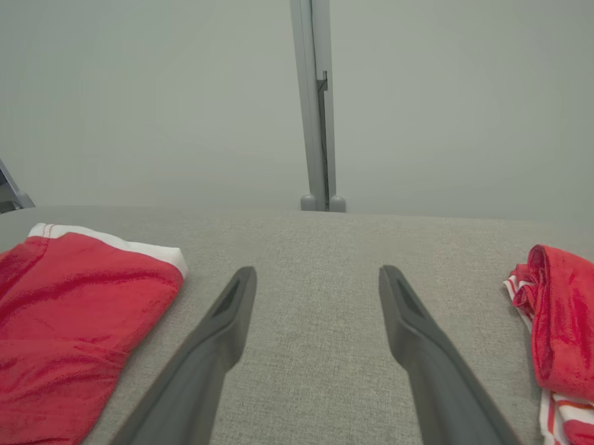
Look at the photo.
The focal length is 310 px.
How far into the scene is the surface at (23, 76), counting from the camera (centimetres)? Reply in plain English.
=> In camera coordinates, the surface at (23, 76) has a depth of 79.9 cm.
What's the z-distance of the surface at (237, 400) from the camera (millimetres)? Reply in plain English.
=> The surface at (237, 400) is at a depth of 187 mm.
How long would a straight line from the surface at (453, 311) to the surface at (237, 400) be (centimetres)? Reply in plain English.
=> A straight line from the surface at (453, 311) to the surface at (237, 400) would be 17.5 cm long.
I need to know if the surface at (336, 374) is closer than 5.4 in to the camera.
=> No
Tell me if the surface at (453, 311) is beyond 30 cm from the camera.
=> No
